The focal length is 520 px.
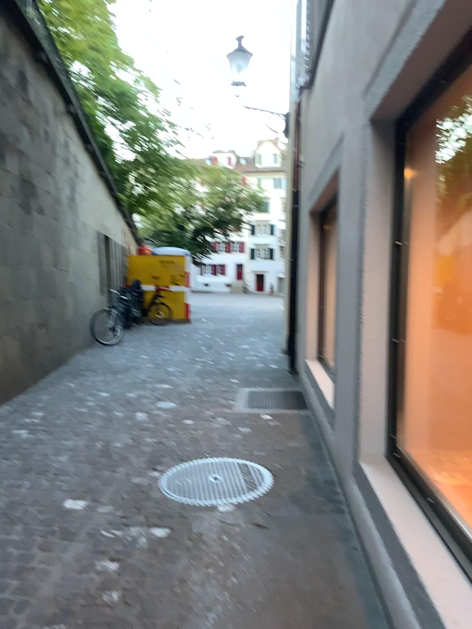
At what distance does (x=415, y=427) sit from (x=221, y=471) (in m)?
1.39

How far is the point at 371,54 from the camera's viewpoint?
2.46m

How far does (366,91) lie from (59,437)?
10.8 feet

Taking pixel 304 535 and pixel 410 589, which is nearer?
pixel 410 589

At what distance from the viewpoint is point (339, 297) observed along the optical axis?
10.6 ft

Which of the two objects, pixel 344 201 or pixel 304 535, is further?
pixel 344 201

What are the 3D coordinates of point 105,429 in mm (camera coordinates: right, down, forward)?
(-1078, 1021, 4359)

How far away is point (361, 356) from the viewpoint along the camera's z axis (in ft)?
8.79

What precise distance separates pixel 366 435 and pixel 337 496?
0.57 m

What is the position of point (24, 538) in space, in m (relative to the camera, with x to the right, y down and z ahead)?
(-1.04, 1.13, 2.57)

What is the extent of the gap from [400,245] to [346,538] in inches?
57.6

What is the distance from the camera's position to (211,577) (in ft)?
7.38

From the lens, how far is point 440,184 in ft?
8.38

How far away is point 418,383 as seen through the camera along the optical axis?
262 centimetres

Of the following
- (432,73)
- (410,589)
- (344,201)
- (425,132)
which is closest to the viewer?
(410,589)

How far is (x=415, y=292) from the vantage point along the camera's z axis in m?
2.59

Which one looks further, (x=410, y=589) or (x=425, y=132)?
(x=425, y=132)

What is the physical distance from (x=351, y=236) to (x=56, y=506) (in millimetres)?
2238

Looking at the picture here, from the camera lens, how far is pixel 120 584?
220cm

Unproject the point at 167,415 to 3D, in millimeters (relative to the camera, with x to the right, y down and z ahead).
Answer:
(-635, 1007, 4891)

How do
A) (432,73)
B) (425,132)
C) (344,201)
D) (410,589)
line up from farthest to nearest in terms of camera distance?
(344,201) → (425,132) → (432,73) → (410,589)

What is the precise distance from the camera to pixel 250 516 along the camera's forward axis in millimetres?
2834

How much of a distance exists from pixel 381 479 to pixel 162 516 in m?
1.20
